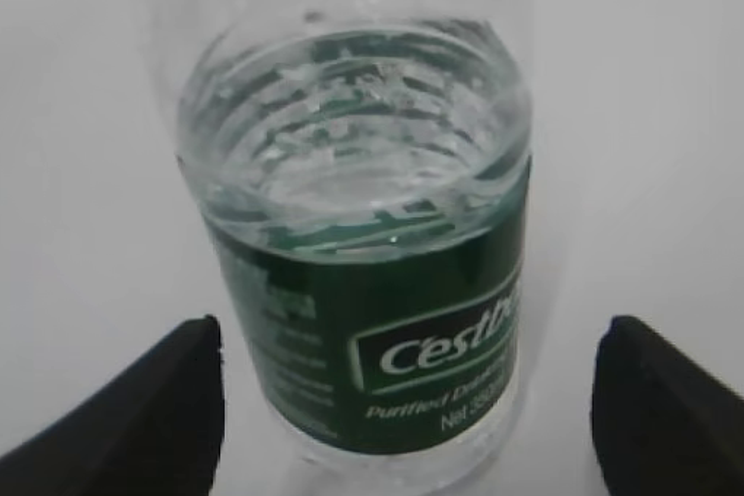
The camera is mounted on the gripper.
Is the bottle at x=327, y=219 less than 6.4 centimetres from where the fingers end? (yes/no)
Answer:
yes
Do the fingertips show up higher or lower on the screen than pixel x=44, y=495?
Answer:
higher
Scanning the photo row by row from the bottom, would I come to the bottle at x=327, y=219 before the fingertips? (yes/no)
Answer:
no
